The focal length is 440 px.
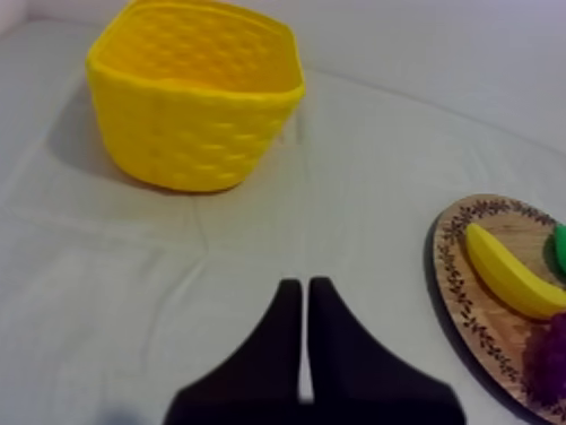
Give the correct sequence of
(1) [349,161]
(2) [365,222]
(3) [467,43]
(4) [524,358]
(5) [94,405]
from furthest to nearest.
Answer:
(3) [467,43] → (1) [349,161] → (2) [365,222] → (4) [524,358] → (5) [94,405]

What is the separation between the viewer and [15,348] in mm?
255

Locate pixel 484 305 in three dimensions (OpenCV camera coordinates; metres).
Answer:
(0.198, 0.092, 0.392)

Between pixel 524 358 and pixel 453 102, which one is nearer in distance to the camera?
pixel 524 358

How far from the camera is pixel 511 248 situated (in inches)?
18.60

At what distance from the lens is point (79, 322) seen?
28.8cm

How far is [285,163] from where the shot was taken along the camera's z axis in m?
0.490

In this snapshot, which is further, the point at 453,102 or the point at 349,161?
the point at 453,102

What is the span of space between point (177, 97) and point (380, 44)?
432 millimetres

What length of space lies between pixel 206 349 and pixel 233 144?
0.561 feet

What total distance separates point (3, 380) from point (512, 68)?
803 millimetres

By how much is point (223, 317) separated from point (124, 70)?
11.76 inches

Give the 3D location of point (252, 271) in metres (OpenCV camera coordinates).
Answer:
(-0.026, 0.050, 0.367)

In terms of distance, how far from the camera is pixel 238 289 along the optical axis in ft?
1.145

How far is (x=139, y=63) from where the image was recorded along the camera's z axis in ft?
1.563

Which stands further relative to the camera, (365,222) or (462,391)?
(365,222)

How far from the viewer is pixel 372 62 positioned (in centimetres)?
65.8

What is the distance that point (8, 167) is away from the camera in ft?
1.220

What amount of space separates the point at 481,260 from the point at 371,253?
117 millimetres

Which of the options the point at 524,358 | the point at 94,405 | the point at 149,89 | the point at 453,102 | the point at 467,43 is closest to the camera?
the point at 94,405

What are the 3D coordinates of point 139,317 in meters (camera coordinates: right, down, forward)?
(-0.107, 0.077, 0.306)

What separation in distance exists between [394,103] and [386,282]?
37.6cm

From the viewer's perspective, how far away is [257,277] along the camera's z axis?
36.3 centimetres
